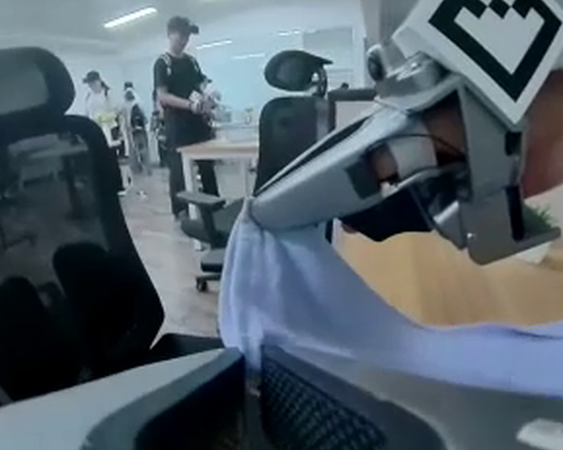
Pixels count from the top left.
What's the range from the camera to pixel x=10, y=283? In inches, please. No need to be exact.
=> roughly 13 inches
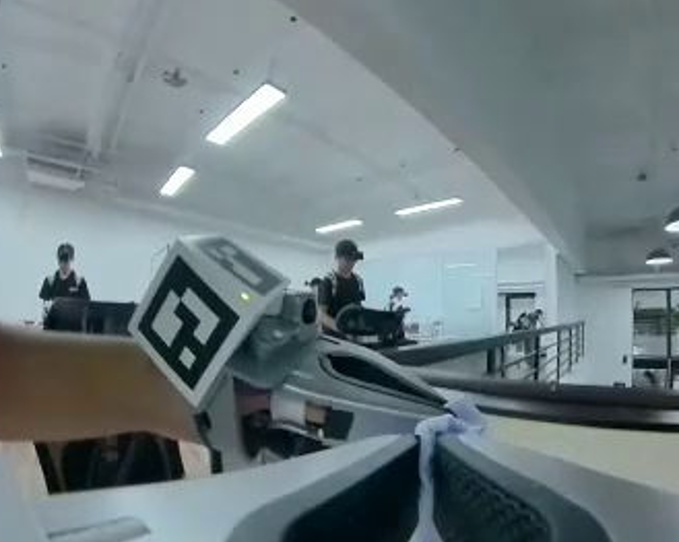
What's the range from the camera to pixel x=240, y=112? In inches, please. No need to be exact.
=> roughly 104 inches
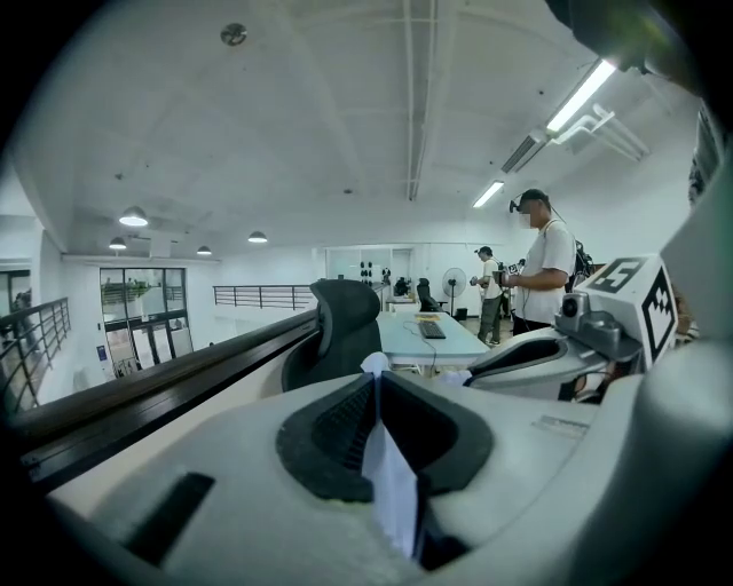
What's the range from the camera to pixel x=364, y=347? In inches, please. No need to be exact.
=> roughly 23 inches
